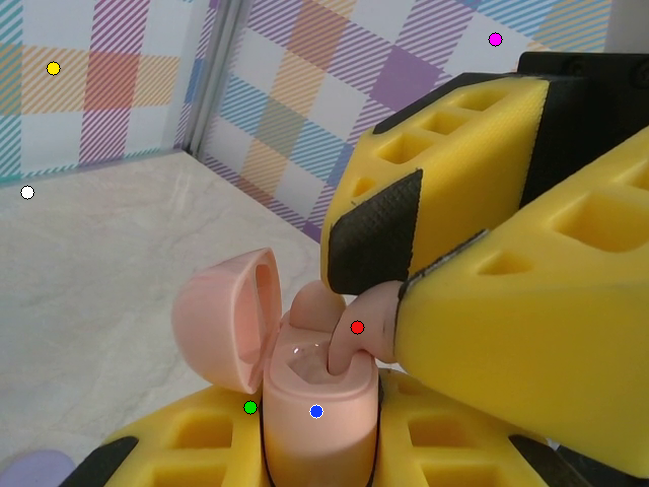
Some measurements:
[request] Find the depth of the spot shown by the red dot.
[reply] Depth: 6.9 cm.
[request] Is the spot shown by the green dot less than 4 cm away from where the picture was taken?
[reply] no
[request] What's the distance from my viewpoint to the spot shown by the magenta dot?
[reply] That's 57.5 cm.
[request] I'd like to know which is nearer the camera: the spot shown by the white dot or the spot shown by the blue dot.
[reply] The spot shown by the blue dot.
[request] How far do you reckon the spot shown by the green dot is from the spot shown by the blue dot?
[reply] Estimated: 1.6 cm.
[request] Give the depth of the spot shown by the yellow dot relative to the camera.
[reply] Depth: 51.1 cm.
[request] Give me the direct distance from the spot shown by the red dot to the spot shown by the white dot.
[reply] 59.6 cm or so.
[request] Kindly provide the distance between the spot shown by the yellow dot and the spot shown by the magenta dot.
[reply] Estimated: 60.9 cm.
